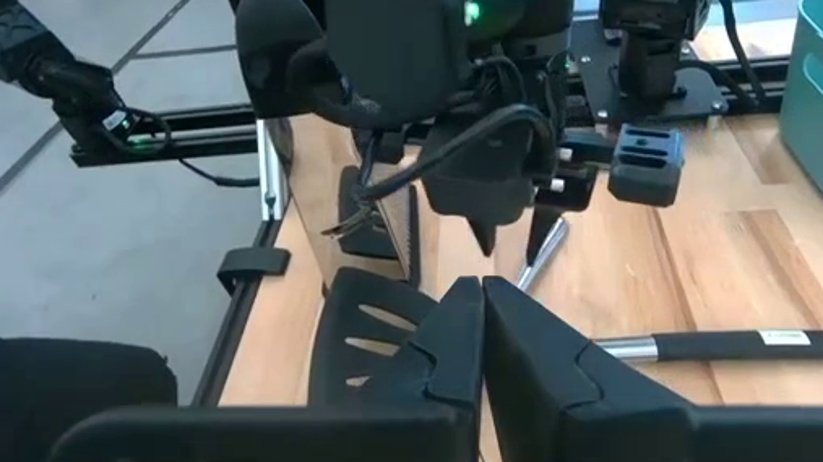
Aligning the claw with the black handle at <749, 344> in the end effector's frame takes 18.6 cm right and 14.1 cm down.
The approach depth from the fingertips to the black handle at <749, 344> is about 18.2 cm.
